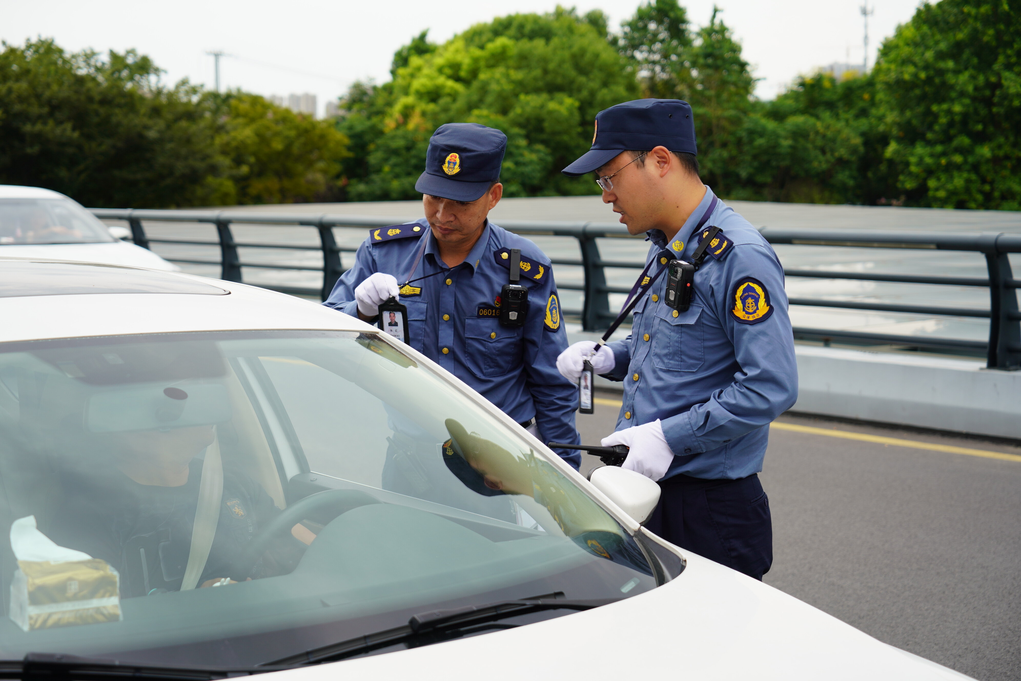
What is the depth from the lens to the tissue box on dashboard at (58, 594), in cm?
165.1
